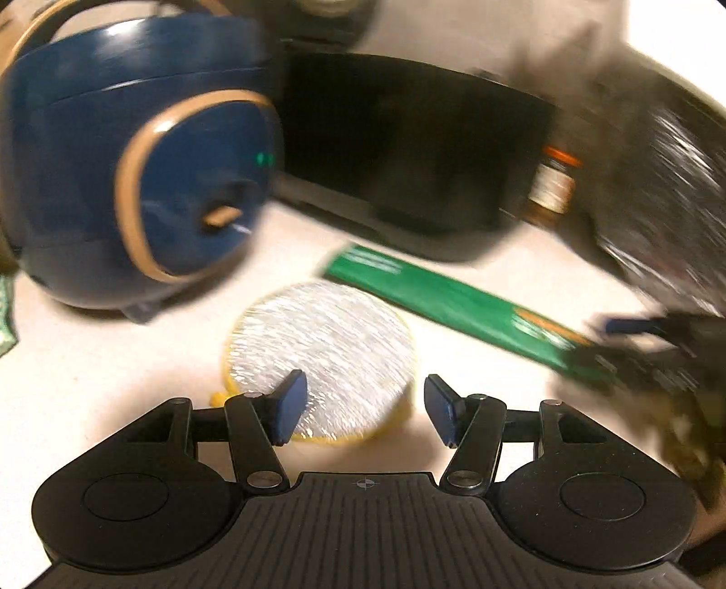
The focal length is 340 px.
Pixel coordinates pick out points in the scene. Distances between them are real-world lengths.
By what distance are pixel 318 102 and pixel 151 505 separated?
0.306m

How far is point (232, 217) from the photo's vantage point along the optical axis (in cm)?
19.1

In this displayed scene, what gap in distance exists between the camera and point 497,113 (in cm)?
21.6

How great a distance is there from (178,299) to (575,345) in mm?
298

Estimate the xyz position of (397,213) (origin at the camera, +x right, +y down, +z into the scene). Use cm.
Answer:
(2.8, -7.3, 28.0)

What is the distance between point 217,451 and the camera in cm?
13.7

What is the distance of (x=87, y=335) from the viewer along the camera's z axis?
0.579ft

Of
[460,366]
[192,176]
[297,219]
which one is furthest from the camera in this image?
[297,219]

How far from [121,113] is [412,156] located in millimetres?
208

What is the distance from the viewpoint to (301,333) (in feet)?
0.587

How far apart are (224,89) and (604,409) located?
314 mm

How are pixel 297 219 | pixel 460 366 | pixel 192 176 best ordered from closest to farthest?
pixel 192 176
pixel 460 366
pixel 297 219

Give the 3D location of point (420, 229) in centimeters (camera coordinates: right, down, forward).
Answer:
(4.7, -6.0, 28.0)

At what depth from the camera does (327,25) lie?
1.085 feet

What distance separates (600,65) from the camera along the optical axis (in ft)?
1.055

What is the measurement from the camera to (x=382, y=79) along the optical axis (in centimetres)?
22.5

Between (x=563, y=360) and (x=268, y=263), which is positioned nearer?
(x=563, y=360)

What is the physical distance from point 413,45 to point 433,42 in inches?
1.40

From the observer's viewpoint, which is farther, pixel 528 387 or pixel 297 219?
pixel 297 219

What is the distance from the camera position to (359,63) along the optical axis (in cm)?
22.5

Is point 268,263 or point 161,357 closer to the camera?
point 161,357

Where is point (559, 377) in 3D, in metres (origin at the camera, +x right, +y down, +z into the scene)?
(0.139, 0.055, 0.209)

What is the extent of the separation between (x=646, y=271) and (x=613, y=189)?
11.0 centimetres
